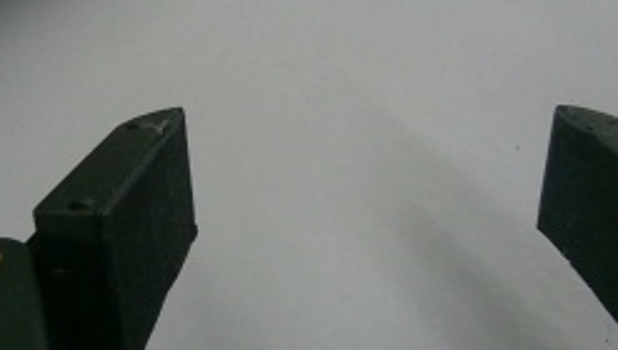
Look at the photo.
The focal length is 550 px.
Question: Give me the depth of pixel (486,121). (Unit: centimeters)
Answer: It's about 17.0 centimeters away.

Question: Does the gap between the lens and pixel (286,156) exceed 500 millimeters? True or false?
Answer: false

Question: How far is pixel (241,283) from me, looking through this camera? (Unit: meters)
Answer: That's 0.171 meters.

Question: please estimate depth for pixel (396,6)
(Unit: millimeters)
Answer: It's about 205 millimeters away.

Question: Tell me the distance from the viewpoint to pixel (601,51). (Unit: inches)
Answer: That's 6.6 inches.

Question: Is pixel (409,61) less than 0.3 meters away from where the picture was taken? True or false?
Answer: true

